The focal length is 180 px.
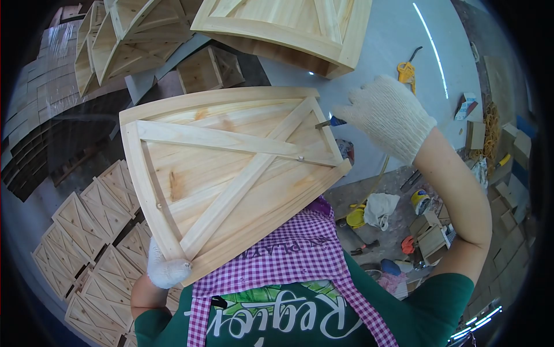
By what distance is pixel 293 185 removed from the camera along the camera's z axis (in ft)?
0.95

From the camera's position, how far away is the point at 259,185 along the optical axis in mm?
259

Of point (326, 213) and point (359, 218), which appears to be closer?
point (326, 213)

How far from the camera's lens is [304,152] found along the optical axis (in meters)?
0.30

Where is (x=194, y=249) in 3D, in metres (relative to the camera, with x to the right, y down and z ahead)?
(-0.093, 0.085, 0.184)

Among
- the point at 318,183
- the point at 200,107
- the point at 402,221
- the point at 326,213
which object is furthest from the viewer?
the point at 402,221

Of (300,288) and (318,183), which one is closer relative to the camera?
(300,288)

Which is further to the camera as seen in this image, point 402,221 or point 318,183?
point 402,221

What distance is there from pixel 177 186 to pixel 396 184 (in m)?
0.61

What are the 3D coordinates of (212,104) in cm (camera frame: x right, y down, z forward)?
(-8.9, -10.8, 23.6)

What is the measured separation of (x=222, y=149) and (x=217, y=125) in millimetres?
36

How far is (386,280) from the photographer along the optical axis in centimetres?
66.3

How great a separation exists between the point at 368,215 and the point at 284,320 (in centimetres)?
52.8

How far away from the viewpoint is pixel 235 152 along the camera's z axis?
0.806 feet

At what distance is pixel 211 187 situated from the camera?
0.22 metres

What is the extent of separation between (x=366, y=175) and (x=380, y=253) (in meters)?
0.47

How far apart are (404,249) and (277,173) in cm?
74.9

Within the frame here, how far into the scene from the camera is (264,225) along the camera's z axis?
0.787 feet

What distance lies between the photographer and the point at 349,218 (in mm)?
595

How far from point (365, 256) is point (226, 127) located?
82.7 cm

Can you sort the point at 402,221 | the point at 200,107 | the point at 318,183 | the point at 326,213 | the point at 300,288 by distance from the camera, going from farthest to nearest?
the point at 402,221
the point at 326,213
the point at 318,183
the point at 200,107
the point at 300,288

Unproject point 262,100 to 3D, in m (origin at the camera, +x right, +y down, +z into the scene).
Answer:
(-0.017, -0.131, 0.284)

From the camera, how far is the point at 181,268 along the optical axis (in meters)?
0.15
